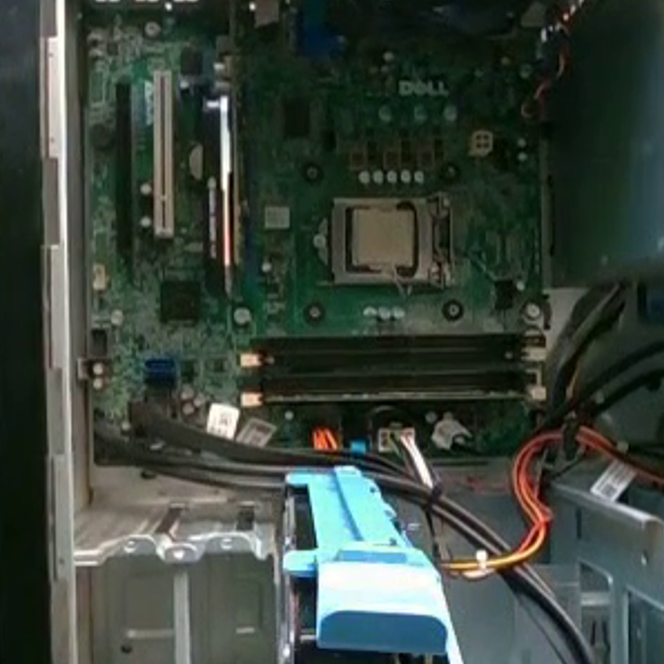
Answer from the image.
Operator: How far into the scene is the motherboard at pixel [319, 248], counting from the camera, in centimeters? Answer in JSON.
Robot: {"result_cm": 46.9}
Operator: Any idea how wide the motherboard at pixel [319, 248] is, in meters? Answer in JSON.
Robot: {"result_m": 0.243}
